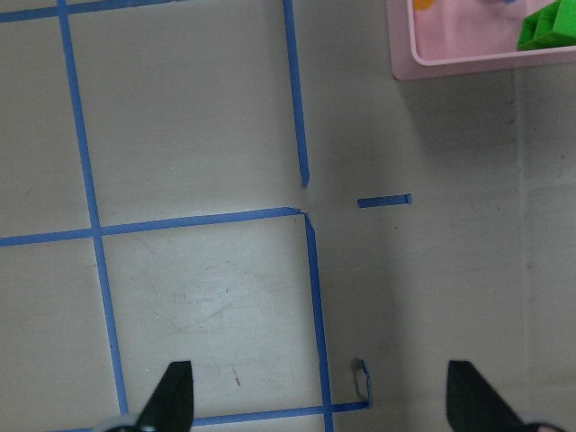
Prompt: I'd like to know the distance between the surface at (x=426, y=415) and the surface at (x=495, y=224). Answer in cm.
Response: 23.8 cm

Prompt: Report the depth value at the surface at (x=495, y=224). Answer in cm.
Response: 46.9 cm

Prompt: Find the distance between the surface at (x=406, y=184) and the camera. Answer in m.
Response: 0.464 m

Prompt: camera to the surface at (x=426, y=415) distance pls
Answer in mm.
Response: 494 mm

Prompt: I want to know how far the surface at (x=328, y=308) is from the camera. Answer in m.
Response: 0.480 m

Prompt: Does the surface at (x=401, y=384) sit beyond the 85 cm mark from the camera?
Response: nope

